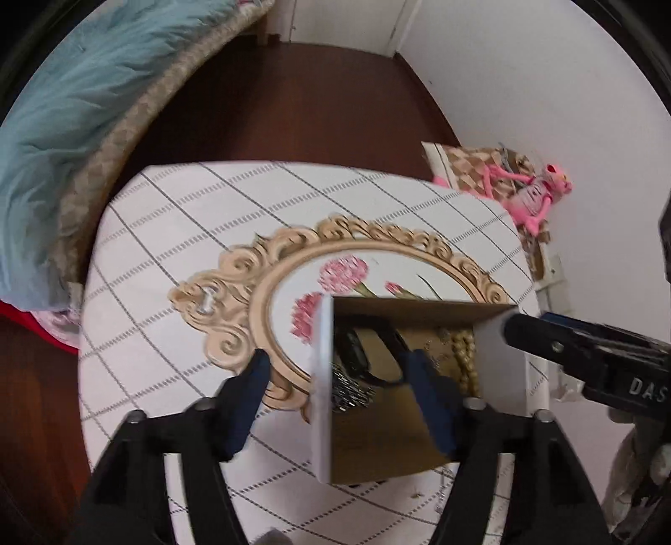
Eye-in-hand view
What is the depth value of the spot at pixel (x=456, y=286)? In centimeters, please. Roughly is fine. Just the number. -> 27
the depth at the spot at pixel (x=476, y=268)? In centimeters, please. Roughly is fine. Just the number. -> 28
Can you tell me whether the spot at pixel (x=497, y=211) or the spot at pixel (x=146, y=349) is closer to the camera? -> spot at pixel (x=146, y=349)
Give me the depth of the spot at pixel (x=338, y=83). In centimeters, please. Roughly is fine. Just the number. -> 115
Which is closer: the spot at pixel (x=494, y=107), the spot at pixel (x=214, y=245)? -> spot at pixel (x=214, y=245)
